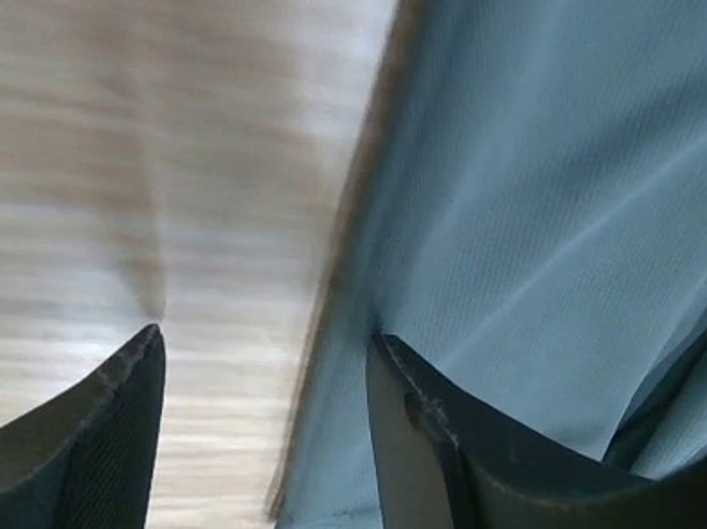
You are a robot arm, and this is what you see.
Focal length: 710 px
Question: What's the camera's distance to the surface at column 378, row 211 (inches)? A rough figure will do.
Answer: 6 inches

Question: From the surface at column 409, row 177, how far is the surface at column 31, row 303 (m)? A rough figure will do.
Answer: 0.08 meters

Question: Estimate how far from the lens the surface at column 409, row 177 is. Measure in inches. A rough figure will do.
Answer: 6 inches

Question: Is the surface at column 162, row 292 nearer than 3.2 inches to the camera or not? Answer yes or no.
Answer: no

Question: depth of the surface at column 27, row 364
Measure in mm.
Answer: 148 millimeters

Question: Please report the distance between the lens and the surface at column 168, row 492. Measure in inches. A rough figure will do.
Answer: 8 inches

